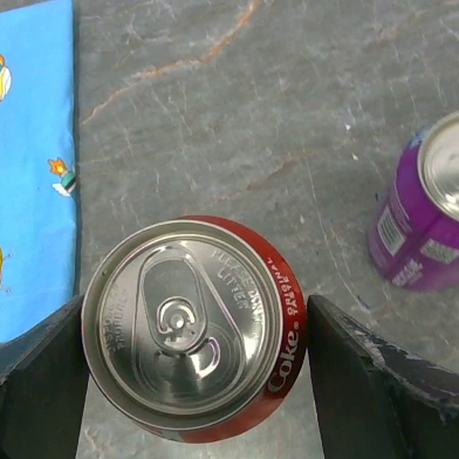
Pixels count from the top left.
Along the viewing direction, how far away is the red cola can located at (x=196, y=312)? ~12 centimetres
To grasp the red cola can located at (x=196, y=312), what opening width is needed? ~6 centimetres
